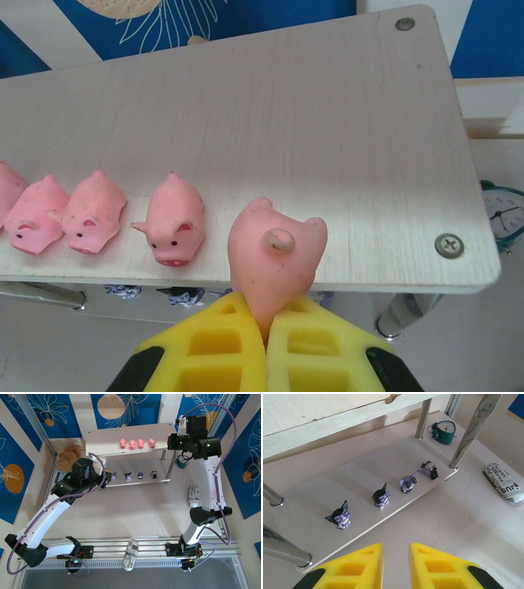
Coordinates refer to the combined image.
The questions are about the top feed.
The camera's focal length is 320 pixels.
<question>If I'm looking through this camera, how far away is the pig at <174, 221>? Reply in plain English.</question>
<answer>Looking through the camera, the pig at <174, 221> is about 0.163 metres away.</answer>
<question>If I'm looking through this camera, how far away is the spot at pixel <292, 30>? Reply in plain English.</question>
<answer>Looking through the camera, the spot at pixel <292, 30> is about 0.247 metres away.</answer>
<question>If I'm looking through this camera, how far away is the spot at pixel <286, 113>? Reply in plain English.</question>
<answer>Looking through the camera, the spot at pixel <286, 113> is about 0.210 metres away.</answer>
